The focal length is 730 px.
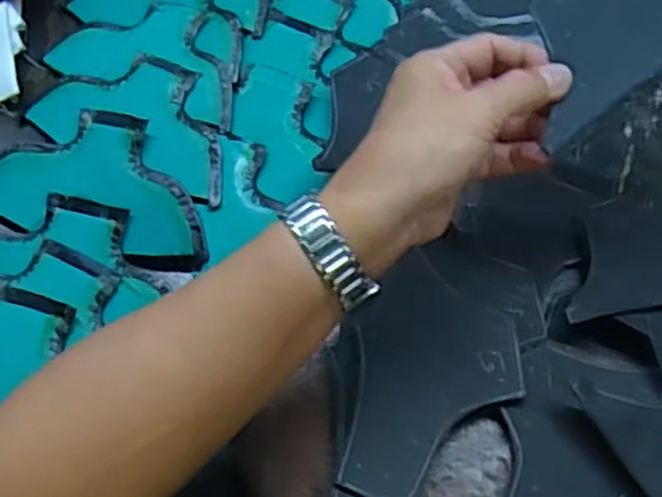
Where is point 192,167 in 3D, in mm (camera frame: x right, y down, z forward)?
(-86, -50, 446)

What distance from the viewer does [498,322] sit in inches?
14.99

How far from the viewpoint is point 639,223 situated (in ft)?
1.415

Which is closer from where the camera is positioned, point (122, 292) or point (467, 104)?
point (467, 104)

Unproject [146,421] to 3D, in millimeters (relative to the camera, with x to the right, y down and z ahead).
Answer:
(-73, 68, 289)

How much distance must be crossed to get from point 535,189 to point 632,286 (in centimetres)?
8.3

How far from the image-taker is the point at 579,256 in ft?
1.382

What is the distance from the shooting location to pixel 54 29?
0.547 metres

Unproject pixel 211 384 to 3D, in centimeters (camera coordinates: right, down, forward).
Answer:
(-4.9, 5.6, 30.0)

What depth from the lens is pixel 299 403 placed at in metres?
0.378

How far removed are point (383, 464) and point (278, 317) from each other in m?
0.097

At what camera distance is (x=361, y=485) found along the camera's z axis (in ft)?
1.126

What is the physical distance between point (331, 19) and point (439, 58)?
18.8 cm

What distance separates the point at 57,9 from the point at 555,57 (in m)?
0.390

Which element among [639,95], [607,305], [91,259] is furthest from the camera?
[639,95]

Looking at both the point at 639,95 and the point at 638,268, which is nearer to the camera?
the point at 638,268

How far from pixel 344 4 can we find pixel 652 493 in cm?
36.8

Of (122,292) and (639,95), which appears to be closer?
(122,292)

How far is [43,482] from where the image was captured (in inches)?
10.87

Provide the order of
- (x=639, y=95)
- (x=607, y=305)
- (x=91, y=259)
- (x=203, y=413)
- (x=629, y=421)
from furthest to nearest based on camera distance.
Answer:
(x=639, y=95) → (x=91, y=259) → (x=607, y=305) → (x=629, y=421) → (x=203, y=413)

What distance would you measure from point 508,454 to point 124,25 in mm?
387

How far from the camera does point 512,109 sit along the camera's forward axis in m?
0.331

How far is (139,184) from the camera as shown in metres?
0.443
